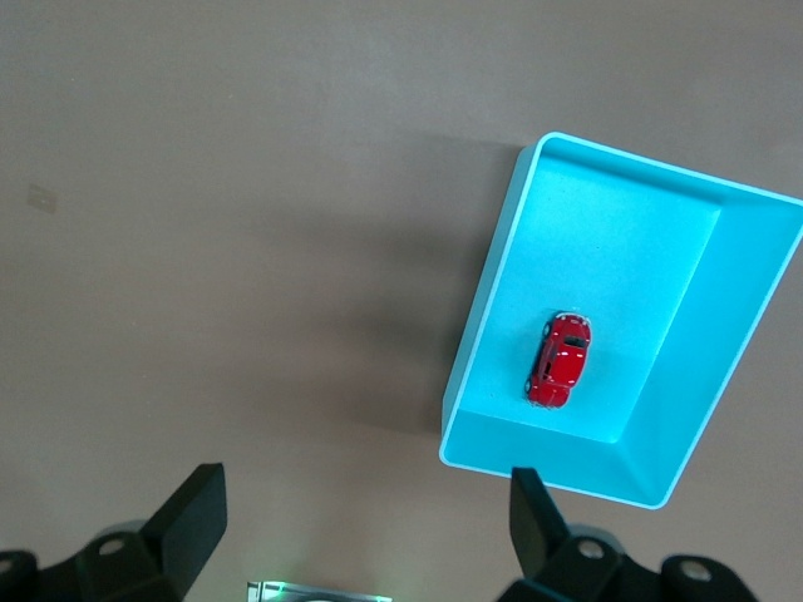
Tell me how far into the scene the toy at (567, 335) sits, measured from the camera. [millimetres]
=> In camera coordinates, the toy at (567, 335) has a depth of 510 mm.
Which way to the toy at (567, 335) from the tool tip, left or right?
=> The toy at (567, 335) lies to the gripper's right.
